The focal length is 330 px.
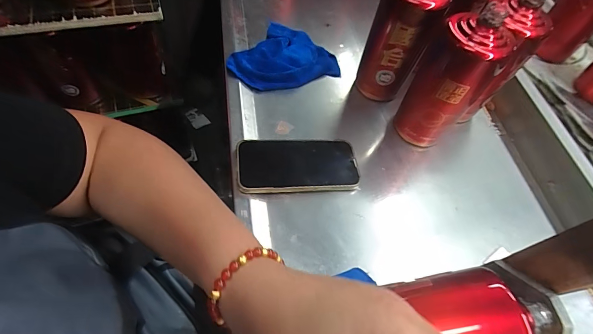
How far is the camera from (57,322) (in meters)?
0.188

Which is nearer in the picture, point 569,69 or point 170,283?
point 170,283

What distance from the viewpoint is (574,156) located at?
1.576 ft

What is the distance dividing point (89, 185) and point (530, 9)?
49.4 cm

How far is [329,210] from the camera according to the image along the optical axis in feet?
1.376

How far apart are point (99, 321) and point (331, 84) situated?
1.452ft

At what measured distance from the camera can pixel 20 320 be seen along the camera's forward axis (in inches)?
6.79

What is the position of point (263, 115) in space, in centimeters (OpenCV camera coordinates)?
(-4.9, -7.6, 49.0)

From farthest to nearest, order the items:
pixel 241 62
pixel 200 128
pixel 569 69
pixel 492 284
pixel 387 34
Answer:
pixel 200 128, pixel 569 69, pixel 241 62, pixel 387 34, pixel 492 284

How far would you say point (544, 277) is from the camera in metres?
0.267

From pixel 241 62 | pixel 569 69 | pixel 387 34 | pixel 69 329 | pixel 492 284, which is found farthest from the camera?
pixel 569 69

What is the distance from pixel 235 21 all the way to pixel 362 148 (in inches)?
12.56

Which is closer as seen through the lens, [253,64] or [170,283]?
[170,283]

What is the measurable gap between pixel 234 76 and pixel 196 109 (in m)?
0.819

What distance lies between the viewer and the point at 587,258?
236mm

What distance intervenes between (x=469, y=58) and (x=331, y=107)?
0.695 feet

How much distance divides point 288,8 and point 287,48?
18.6 cm

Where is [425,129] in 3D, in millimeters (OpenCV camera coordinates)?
(177, -51, 456)

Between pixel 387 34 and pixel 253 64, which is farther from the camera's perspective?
pixel 253 64

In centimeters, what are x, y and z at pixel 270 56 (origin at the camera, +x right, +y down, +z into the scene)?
(-4.1, -17.1, 51.6)

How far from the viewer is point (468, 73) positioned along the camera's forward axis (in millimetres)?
372

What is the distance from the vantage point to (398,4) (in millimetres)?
414

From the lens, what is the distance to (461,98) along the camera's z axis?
1.308 feet
